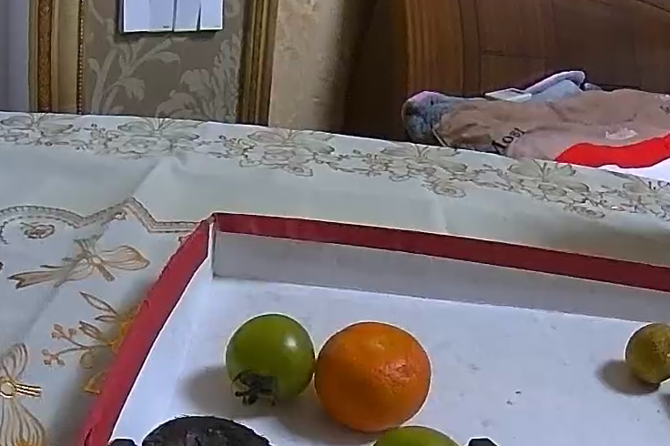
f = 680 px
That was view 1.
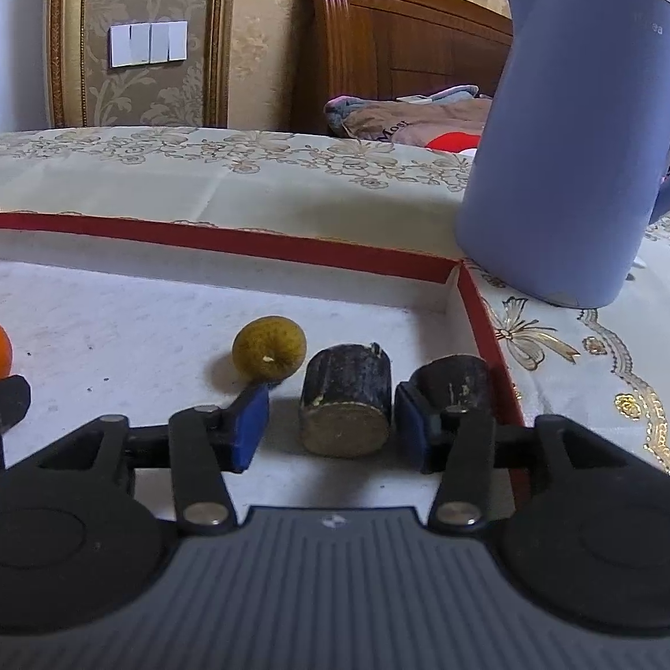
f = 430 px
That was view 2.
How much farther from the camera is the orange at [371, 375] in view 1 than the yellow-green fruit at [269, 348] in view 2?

7.2cm

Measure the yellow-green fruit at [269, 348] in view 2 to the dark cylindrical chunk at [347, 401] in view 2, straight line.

Approx. 4.4cm

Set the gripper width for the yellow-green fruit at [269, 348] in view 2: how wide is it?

Approx. 3.1cm

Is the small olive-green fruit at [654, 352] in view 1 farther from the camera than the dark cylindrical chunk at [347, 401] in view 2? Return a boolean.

True

